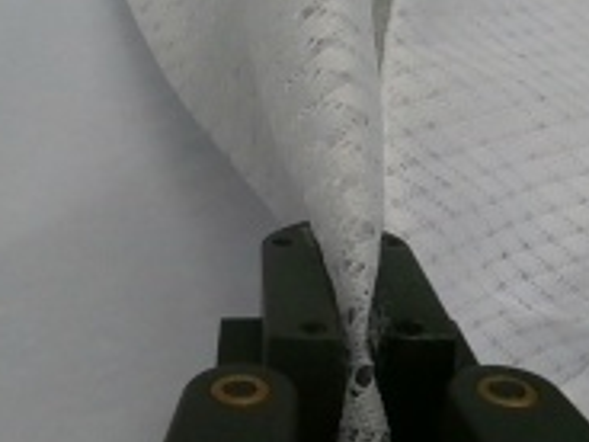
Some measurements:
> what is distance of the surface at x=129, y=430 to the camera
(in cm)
12.5 cm.
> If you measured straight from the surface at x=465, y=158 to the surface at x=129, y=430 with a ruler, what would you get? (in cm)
10.2 cm.
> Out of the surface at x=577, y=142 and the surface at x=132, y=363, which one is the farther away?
The surface at x=577, y=142.
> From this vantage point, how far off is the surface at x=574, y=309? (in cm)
16.8 cm.
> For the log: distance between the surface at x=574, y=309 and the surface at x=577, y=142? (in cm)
4.8 cm.
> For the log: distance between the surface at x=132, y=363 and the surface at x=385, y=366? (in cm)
6.5 cm.
